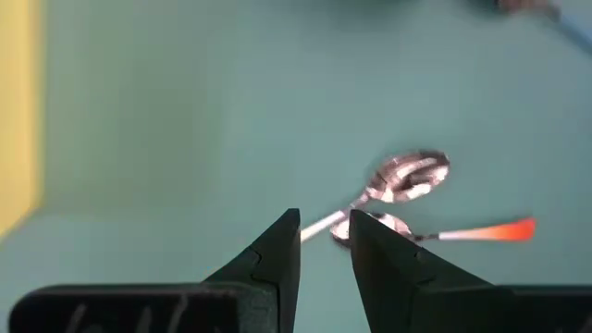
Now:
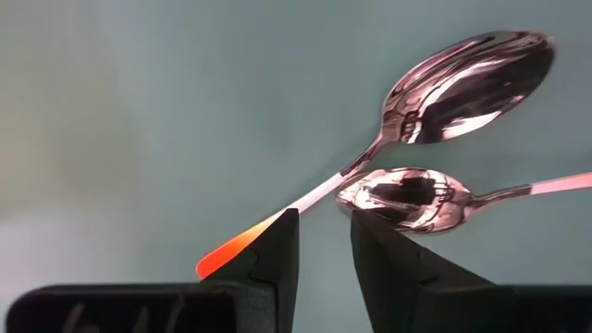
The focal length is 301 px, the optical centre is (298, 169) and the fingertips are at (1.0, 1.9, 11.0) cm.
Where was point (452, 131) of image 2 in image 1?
[408, 195]
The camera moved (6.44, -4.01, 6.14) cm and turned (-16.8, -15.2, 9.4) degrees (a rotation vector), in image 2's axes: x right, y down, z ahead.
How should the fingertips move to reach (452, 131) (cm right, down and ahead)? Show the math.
In image 1: (408, 195)
Lens distortion: small
With the camera's turn undone = (408, 195) rotated by (16.8, 15.2, -9.4) degrees = (512, 73)
Shift in x = 512 - 452 = 60 px
Pixels from centre = 512 - 298 = 214 px
Depth = (focal length * move right - pixels from centre * move ahead) / shift = (301 * 6.44 - 214 * 6.14) / 60 = (1938.44 - 1313.96) / 60 = 624.48 / 60 = 10.4 cm
Right of the camera = (x - centre x) * depth / focal length = (452 - 298) * 10.4 / 301 = 5.3 cm
Down from the camera = (y - centre y) * depth / focal length = (131 - 169) * 10.4 / 301 = -1.3 cm
From the fingertips = (right, down, depth) - fingertips = (5.3, -1.3, 10.4) - (1.0, 1.9, 11.0) = (4.3, -3.2, -0.6) cm
Between the fingers? no
